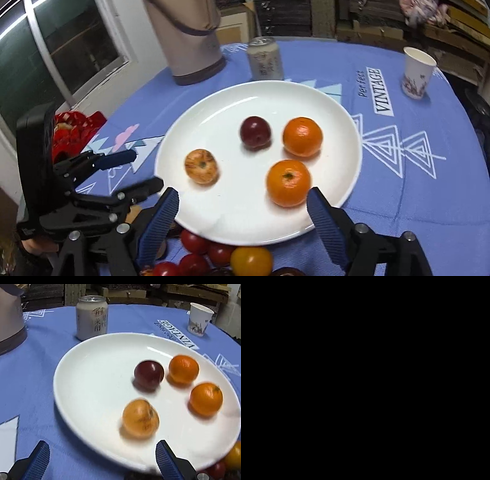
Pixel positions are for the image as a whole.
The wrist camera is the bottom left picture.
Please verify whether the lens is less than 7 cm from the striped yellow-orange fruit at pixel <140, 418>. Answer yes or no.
No
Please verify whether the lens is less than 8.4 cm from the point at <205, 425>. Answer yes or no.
No
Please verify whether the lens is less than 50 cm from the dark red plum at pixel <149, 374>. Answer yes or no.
Yes
